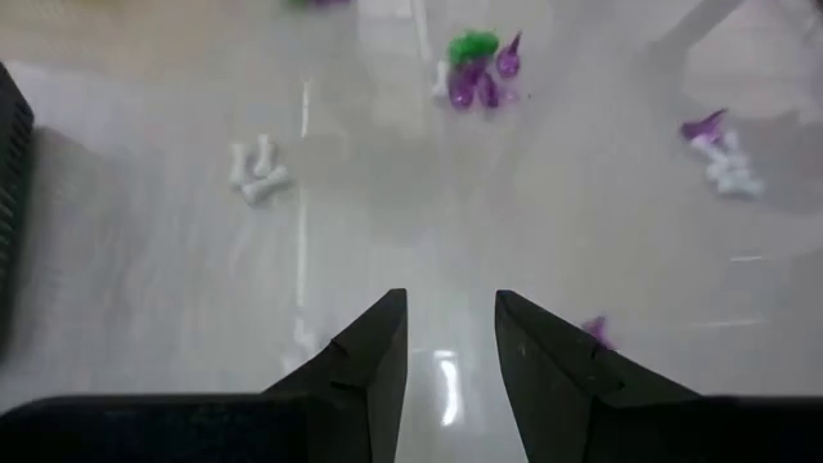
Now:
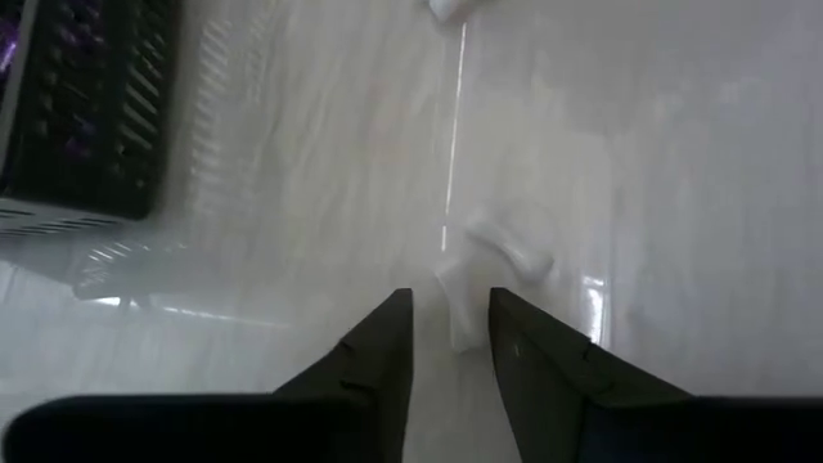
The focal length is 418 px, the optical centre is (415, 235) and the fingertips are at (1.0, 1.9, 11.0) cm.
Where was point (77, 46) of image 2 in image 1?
out of view
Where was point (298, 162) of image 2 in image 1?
[143, 305]
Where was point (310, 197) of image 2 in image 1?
[153, 331]
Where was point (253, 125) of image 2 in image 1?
[101, 277]
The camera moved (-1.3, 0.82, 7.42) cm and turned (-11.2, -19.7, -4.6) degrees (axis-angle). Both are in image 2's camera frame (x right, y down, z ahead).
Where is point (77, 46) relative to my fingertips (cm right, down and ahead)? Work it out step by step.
Same point in image 1: out of view, so can't triangulate
Depth by eye ~ 10.6 cm
Right of the camera = (x - centre x) * depth / focal length = (77 - 415) * 10.6 / 418 = -8.6 cm
Down from the camera = (y - centre y) * depth / focal length = (46 - 235) * 10.6 / 418 = -4.8 cm
Offset = (right, down, depth) - fingertips = (-8.6, -4.8, 10.6) - (1.0, 1.9, 11.0) = (-9.6, -6.7, -0.4) cm
Between the fingers? no
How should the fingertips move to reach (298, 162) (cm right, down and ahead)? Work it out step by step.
Same point in image 1: (143, 305)
Lens distortion: small
With the camera's turn undone = (143, 305) rotated by (11.2, 19.7, 4.6) degrees = (316, 205)
Parallax in y = 205 - 162 = 43 px
Pixels from centre = 205 - 235 = -30 px
Depth = (focal length * move down - pixels from centre * move ahead) / parallax = (418 * 0.82 - (-30) * 7.42) / 43 = (342.76 - (-222.6)) / 43 = 565.36 / 43 = 13.1 cm
Right of the camera = (x - centre x) * depth / focal length = (298 - 415) * 13.1 / 418 = -3.7 cm
Down from the camera = (y - centre y) * depth / focal length = (162 - 235) * 13.1 / 418 = -2.3 cm
Offset = (right, down, depth) - fingertips = (-3.7, -2.3, 13.1) - (1.0, 1.9, 11.0) = (-4.7, -4.2, 2.1) cm
Between the fingers? no
